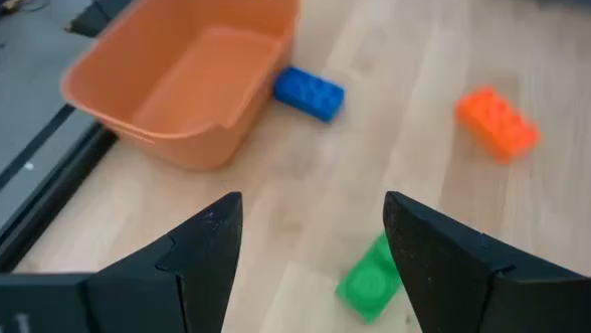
Should the arm shift up or down, in the image from its camera, to be aimed at the orange bin at column 170, row 79? up
What is the forward (approach-axis) distance from the jaw tips to the blue block at column 309, row 93? Measure in centimetres. Just the number. 21.2
The orange bin at column 170, row 79: left or right of the hand? left
How far would my fingertips travel in a straight line to get to the green block at column 371, row 283? Measure in centimetres. Just the number. 12.6
Say the depth of the orange bin at column 170, row 79. Measure in centimetres. Just the number. 35.4
